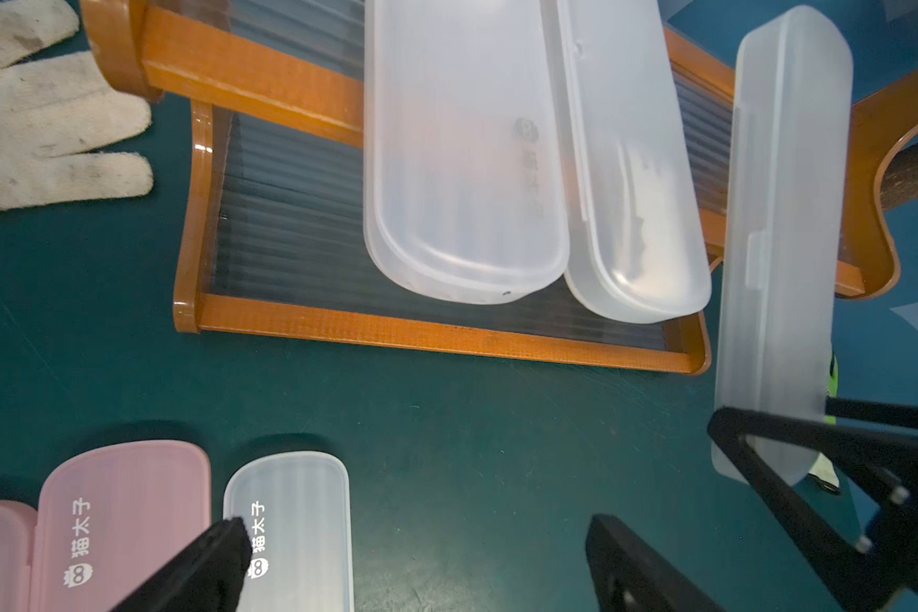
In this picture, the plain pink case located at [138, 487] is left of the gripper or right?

left

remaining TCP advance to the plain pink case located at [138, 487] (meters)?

0.071 m

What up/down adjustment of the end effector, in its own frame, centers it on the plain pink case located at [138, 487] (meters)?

down: 0.071 m

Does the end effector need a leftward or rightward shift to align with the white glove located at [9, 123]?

left

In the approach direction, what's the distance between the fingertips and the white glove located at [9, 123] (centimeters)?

17.0 cm

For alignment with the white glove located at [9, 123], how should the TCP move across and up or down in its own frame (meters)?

left: 0.236 m / up: 0.093 m

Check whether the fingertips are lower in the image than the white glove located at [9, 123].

yes

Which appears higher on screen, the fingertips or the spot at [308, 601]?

the fingertips

